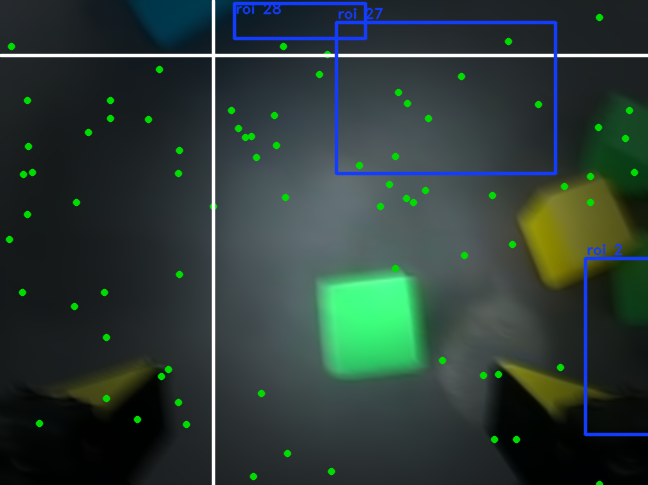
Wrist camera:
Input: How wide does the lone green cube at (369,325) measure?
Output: 2.8 centimeters
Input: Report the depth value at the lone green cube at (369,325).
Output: 13.2 centimeters
